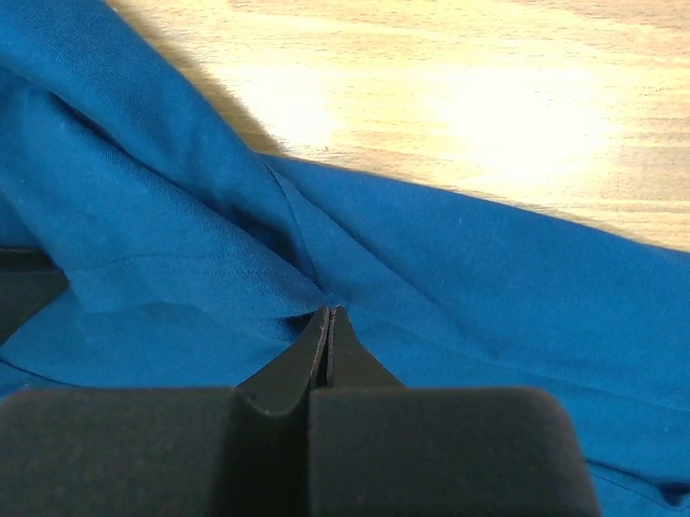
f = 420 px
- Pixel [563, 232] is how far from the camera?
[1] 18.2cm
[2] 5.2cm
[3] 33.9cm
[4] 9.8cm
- 1
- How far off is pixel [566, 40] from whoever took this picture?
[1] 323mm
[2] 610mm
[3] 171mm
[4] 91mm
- 3
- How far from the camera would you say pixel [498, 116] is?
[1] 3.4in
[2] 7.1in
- 2
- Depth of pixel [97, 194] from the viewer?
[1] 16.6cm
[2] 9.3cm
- 1
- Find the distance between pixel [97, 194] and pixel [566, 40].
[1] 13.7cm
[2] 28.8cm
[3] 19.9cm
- 3
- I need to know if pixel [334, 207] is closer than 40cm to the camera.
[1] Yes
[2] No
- 1
